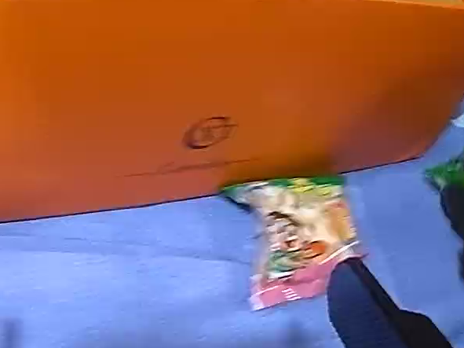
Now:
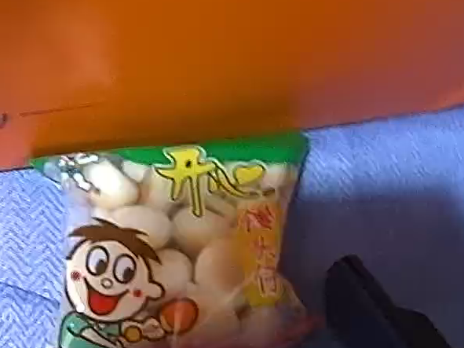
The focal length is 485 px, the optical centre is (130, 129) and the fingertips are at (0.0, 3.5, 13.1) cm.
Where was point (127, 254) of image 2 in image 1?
[285, 225]
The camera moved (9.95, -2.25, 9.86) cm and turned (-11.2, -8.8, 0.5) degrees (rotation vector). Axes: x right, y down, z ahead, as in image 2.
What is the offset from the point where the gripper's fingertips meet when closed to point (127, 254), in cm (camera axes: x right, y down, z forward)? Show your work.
Same point in image 1: (285, 225)
Lens distortion: small
Corrected for the turn = (285, 225) rotated by (11.2, 8.8, -0.5) degrees = (369, 130)
Shift in x = 369 − 127 = 242 px
Pixels from centre = 369 − 130 = 239 px
Depth = (focal length × move right − pixels from centre × move ahead) ÷ shift = (485 × 9.95 − 239 × 9.86) ÷ 242 = (4825.75 − 2356.54) ÷ 242 = 2469.21 ÷ 242 = 10.2 cm
Right of the camera = (x − centre x) × depth ÷ focal length = (127 − 130) × 10.2 ÷ 485 = -0.1 cm
Down from the camera = (y − centre y) × depth ÷ focal length = (254 − 129) × 10.2 ÷ 485 = 2.6 cm
Offset = (right, down, depth) − fingertips = (-0.1, 2.6, 10.2) − (0.0, 3.5, 13.1) = (-0.1, -0.9, -2.9) cm
Is that point where the fingertips would close? maybe
